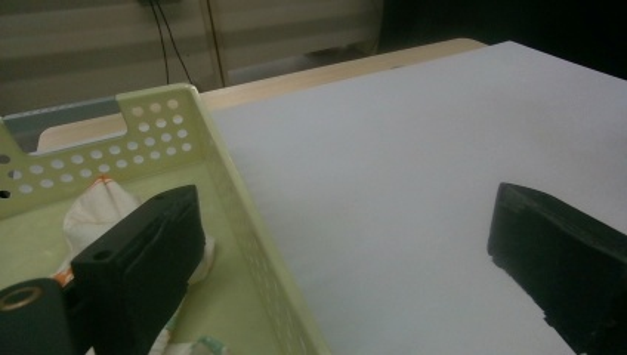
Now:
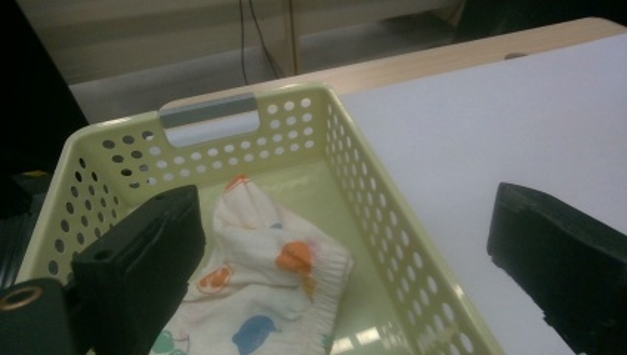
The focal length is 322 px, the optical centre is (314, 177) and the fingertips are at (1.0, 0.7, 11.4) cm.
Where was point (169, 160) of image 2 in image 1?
[23, 170]
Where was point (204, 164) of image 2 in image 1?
[70, 173]
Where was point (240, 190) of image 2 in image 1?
[98, 189]
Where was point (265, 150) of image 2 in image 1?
[138, 155]
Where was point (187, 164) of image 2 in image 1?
[47, 174]
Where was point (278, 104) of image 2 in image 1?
[143, 106]
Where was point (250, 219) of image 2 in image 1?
[106, 215]
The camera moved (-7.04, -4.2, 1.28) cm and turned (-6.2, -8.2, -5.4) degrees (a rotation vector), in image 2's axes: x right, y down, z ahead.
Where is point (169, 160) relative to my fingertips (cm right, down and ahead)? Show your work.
Same point in image 1: (23, 170)
Lens distortion: small
Corrected for the turn = (23, 170) rotated by (6.2, 8.2, 5.4) degrees = (98, 115)
Parallax in x = 98 - 169 = -71 px
Pixels from centre = 98 - 314 = -216 px
Depth = (focal length * move right - pixels from centre * move ahead) / parallax = (322 * (-7.04) - (-216) * 1.28) / (-71) = (-2266.88 - (-276.48)) / (-71) = -1990.4 / (-71) = 28.0 cm
Right of the camera = (x - centre x) * depth / focal length = (169 - 314) * 28.0 / 322 = -12.6 cm
Down from the camera = (y - centre y) * depth / focal length = (160 - 177) * 28.0 / 322 = -1.5 cm
From the fingertips = (right, down, depth) - fingertips = (-12.6, -1.5, 28.0) - (1.0, 0.7, 11.4) = (-13.6, -2.2, 16.6) cm
Between the fingers? no
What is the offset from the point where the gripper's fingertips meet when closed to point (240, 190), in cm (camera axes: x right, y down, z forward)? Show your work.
Same point in image 1: (98, 189)
Lens distortion: small
Corrected for the turn = (98, 189) rotated by (6.2, 8.2, 5.4) degrees = (160, 138)
Parallax in x = 160 - 240 = -80 px
Pixels from centre = 160 - 314 = -154 px
Depth = (focal length * move right - pixels from centre * move ahead) / parallax = (322 * (-7.04) - (-154) * 1.28) / (-80) = (-2266.88 - (-197.12)) / (-80) = -2069.76 / (-80) = 25.9 cm
Right of the camera = (x - centre x) * depth / focal length = (240 - 314) * 25.9 / 322 = -6.0 cm
Down from the camera = (y - centre y) * depth / focal length = (190 - 177) * 25.9 / 322 = 1.0 cm
From the fingertips = (right, down, depth) - fingertips = (-6.0, 1.0, 25.9) - (1.0, 0.7, 11.4) = (-7.0, 0.3, 14.5) cm
Between the fingers? no
